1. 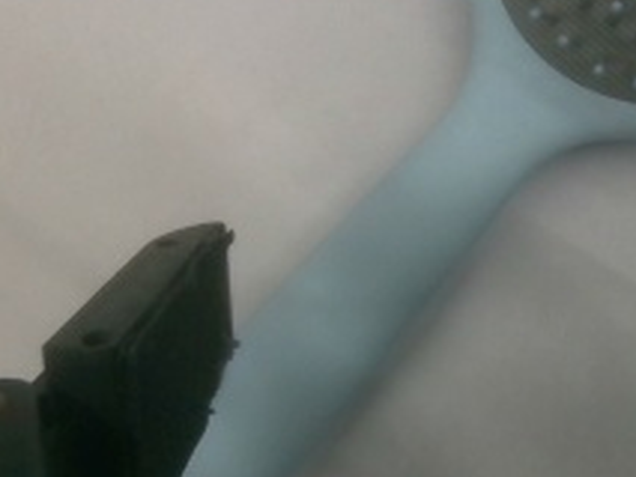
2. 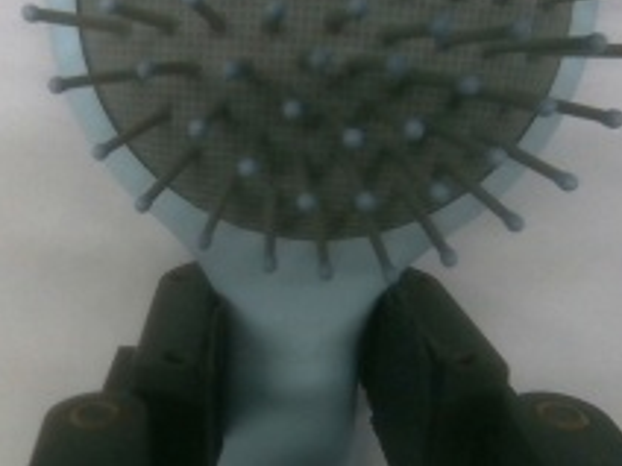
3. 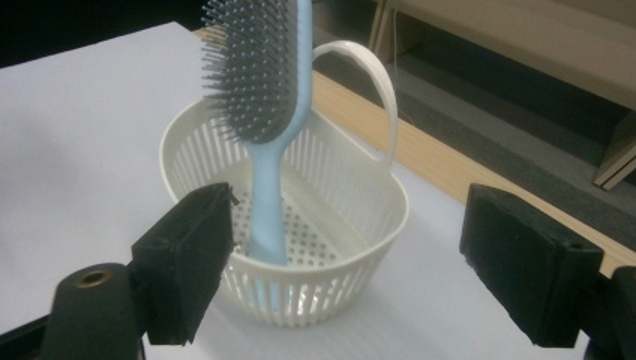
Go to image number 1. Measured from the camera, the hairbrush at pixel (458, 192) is 0.125 metres away.
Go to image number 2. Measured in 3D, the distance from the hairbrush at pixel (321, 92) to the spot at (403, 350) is 0.033 metres.
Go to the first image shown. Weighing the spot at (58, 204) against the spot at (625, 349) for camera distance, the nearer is the spot at (625, 349).
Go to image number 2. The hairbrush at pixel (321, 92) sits 0.075 metres from the camera.
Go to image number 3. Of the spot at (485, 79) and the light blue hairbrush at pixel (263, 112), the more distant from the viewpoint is the spot at (485, 79).
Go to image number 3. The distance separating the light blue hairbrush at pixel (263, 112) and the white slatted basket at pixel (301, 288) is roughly 0.106 metres.
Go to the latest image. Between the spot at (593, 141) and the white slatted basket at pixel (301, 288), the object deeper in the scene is the spot at (593, 141).
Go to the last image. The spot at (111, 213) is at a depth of 0.278 metres.
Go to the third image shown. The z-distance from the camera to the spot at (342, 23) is 1.957 metres.
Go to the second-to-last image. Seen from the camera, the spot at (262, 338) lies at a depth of 0.086 metres.
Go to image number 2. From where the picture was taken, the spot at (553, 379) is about 0.124 metres away.
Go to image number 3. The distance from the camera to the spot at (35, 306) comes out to 0.225 metres.
